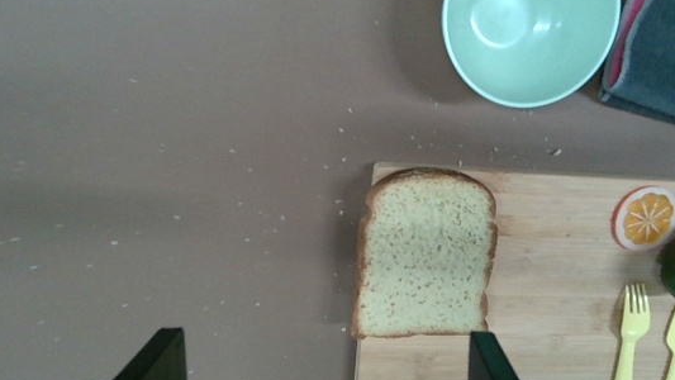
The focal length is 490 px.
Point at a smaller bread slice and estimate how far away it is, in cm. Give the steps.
Position in the image: (427, 233)
Endpoints: (359, 250), (492, 260)
Size in pixels = √((492 - 359)² + (260 - 250)²) = 133 px
Real size ≈ 10.6 cm
Depth = focal length × real size / size in pixels = 490 × 10.6 / 133 = 39.1 cm
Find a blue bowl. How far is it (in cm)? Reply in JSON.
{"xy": [531, 5], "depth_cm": 35.2}
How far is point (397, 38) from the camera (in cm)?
36.6
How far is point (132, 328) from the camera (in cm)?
41.3
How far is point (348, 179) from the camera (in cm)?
39.4
